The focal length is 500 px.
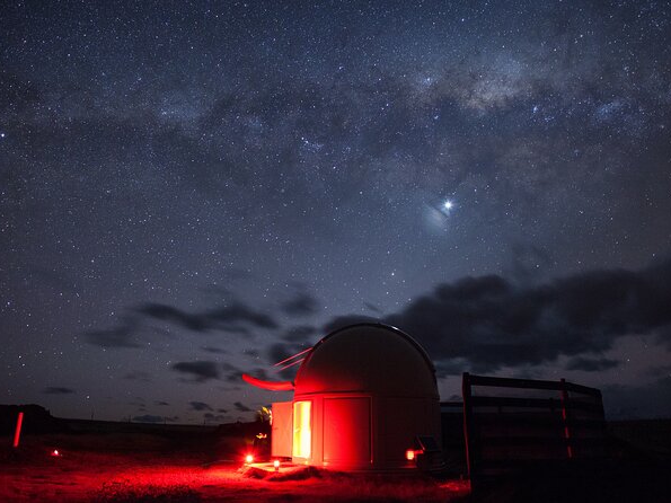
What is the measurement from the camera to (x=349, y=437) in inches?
566

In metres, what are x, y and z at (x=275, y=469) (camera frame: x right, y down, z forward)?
(-1.66, 6.15, 13.91)

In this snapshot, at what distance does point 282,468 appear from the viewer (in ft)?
45.9

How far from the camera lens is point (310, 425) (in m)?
15.3

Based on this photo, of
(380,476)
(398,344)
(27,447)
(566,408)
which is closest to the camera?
(566,408)

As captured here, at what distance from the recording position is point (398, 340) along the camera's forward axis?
1645 centimetres

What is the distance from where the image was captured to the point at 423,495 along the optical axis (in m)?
10.7

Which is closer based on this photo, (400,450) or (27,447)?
(400,450)

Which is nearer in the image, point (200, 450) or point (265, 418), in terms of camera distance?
point (265, 418)

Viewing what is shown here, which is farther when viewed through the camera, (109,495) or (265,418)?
(265,418)

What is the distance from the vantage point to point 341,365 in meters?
15.3

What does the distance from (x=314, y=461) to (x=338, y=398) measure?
205 cm

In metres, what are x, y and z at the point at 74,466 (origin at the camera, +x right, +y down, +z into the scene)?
(-8.41, 7.01, 16.28)

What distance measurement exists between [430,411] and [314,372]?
3.82 m

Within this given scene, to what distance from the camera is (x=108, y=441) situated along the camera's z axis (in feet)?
107

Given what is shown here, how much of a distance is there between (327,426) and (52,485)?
23.1 feet

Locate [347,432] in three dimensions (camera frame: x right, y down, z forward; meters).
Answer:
(0.37, 5.33, 14.44)

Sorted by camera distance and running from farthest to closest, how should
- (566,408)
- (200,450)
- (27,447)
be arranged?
1. (200,450)
2. (27,447)
3. (566,408)

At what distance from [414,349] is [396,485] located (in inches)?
197

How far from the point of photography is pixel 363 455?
14125mm

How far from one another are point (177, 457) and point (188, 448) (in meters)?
9.64

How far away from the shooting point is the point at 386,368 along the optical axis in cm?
1507

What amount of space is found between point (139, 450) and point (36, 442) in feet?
17.4
